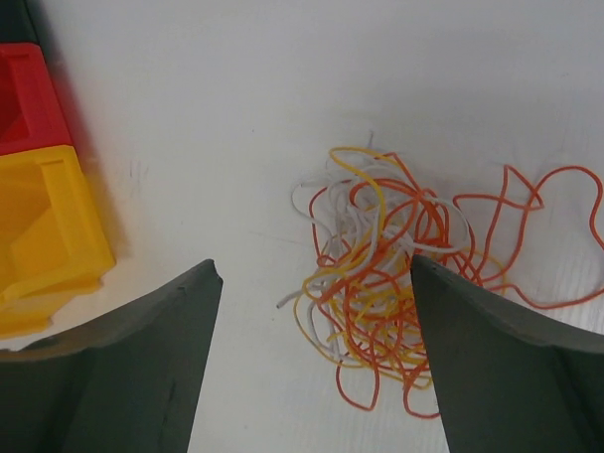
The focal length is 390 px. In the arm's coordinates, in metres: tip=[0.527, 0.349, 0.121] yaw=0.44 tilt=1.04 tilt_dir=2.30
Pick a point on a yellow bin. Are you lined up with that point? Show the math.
Yellow bin: at (50, 259)
Spot straight below the gripper: (376, 261)
Gap right in the picture ≈ -0.345 m
Gap up in the picture ≈ -0.001 m
Picture right, in the arm's axes = (cos(yaw), sin(yaw)) = (cos(0.44), sin(0.44)) = (0.905, 0.426)
Picture up, in the arm's axes = (-sin(yaw), cos(yaw)) = (-0.426, 0.905)
Move = gap right × picture right + gap up × picture up = -0.345 × (0.905, 0.426) + (-0.001) × (-0.426, 0.905) = (-0.312, -0.148) m
Goal = tip + move = (0.527, 0.349) + (-0.312, -0.148) = (0.215, 0.201) m
Length of the move = √((-0.312)² + (-0.148)²) = 0.345 m
Lined up (within 0.02 m)? 0.345 ≥ 0.02, so no
